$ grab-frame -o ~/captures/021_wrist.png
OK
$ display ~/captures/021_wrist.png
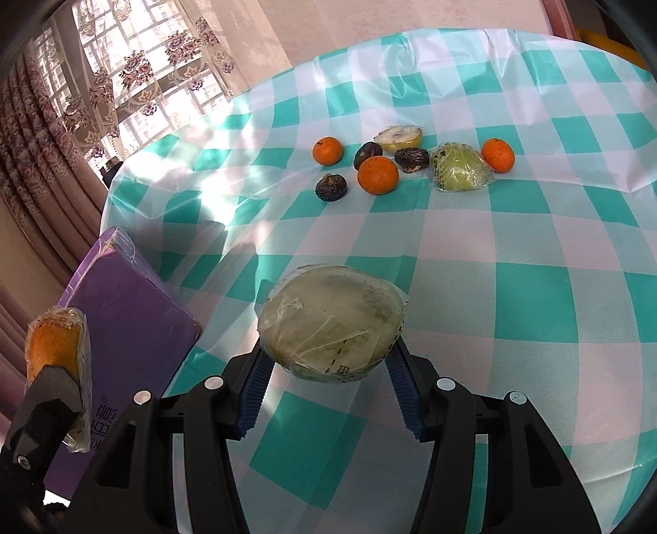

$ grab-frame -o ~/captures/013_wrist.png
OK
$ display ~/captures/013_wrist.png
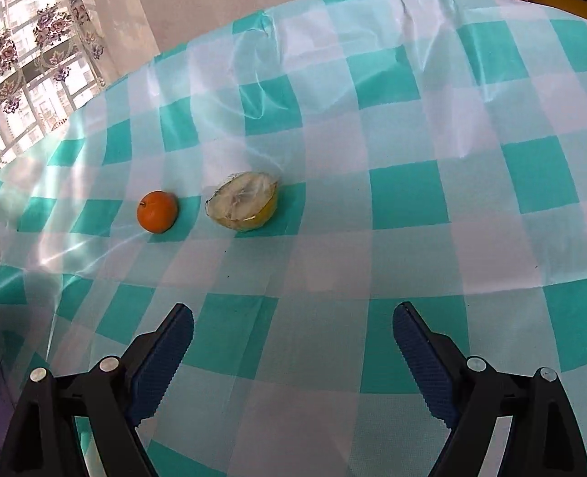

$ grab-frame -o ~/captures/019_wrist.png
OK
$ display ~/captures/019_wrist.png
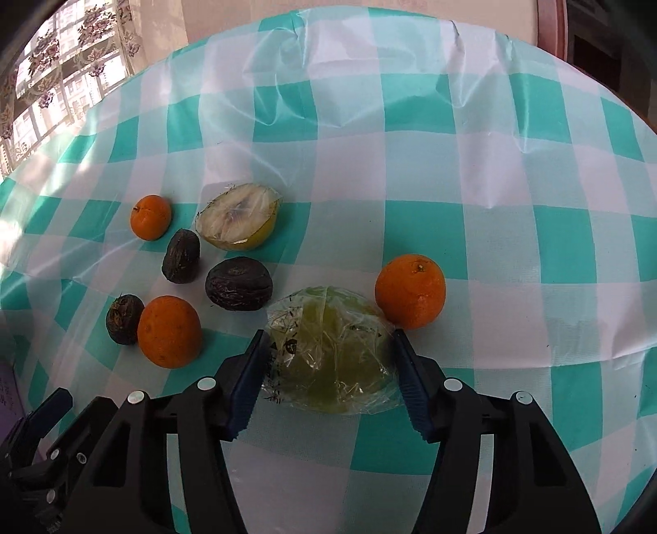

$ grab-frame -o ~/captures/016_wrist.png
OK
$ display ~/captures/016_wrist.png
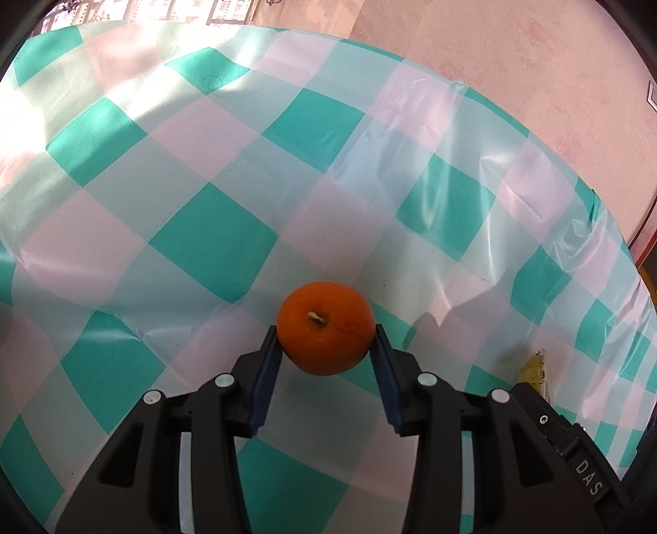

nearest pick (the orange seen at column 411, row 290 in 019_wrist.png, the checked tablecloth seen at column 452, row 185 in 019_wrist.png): orange
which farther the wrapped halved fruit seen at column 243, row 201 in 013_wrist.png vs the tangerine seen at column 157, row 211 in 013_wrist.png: tangerine
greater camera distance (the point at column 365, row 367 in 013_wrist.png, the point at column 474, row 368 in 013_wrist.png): point at column 365, row 367 in 013_wrist.png
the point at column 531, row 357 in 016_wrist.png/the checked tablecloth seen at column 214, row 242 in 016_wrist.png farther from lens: point at column 531, row 357 in 016_wrist.png
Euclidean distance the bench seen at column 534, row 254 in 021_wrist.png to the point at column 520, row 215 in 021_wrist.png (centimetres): 4.5
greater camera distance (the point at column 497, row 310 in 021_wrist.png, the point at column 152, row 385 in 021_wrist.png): point at column 152, row 385 in 021_wrist.png
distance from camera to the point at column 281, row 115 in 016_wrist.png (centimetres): 16.6
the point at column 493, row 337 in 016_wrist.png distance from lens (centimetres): 16.2
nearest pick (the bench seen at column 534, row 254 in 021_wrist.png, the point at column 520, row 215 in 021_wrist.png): bench seen at column 534, row 254 in 021_wrist.png
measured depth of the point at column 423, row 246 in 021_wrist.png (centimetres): 18.0
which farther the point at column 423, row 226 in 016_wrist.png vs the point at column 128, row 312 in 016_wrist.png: point at column 423, row 226 in 016_wrist.png
